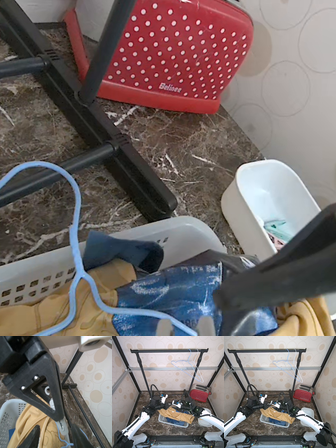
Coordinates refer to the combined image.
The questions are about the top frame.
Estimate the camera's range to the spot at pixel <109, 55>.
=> Around 463 millimeters
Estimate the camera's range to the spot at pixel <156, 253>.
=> Around 346 millimeters
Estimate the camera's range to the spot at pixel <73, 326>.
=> Around 219 millimeters
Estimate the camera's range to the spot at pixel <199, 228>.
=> Around 377 millimeters
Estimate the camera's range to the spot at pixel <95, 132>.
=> Around 504 millimeters
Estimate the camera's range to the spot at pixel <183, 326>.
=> Around 245 millimeters
